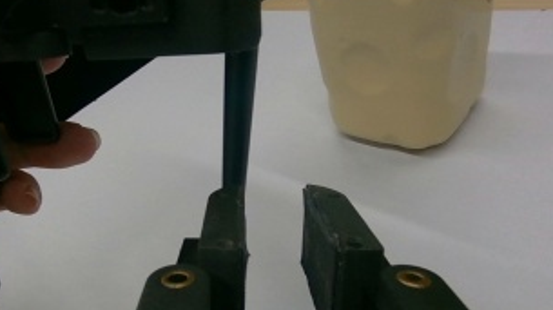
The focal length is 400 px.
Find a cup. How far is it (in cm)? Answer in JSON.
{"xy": [399, 26], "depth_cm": 19.3}
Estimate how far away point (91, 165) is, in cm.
38.4
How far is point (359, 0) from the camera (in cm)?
19.7
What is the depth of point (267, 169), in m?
0.29
